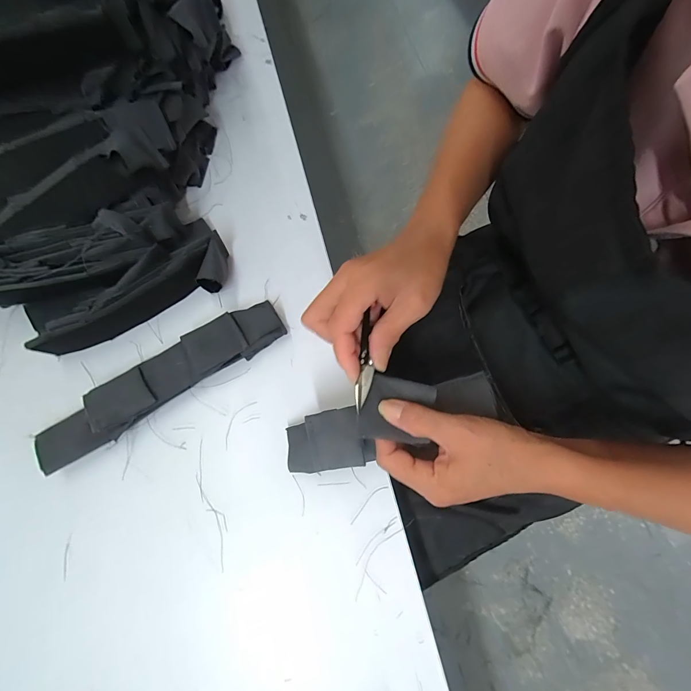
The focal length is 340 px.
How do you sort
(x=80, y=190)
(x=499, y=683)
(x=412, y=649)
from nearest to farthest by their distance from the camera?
(x=412, y=649) → (x=80, y=190) → (x=499, y=683)

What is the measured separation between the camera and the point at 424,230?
0.251 meters

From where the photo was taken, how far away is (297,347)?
1.191 feet

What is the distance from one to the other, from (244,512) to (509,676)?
3.659 feet

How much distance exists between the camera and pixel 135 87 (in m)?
0.349

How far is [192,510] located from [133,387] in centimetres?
12.5

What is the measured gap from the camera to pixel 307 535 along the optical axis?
1.001ft

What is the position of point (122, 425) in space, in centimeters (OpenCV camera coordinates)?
(-20.0, 7.2, 30.8)

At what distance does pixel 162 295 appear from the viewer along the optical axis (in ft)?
1.147

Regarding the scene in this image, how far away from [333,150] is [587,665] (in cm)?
191.9

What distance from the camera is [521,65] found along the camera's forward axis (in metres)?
0.253

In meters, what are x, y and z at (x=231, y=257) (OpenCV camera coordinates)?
(-0.131, -0.101, 0.395)

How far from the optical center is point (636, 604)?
105.4 centimetres

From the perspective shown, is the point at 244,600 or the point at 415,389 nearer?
the point at 415,389

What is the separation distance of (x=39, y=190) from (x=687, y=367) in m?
0.512

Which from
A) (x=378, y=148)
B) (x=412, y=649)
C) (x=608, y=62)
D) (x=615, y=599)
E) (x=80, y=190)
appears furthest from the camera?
(x=378, y=148)

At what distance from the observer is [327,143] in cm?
140.3

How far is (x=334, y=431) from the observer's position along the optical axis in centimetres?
27.0

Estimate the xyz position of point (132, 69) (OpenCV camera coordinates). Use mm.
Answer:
(-208, -270, 336)

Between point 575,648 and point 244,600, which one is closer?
point 244,600

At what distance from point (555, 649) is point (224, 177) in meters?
1.413

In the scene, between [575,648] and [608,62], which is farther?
[575,648]

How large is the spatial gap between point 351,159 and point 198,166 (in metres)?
1.161
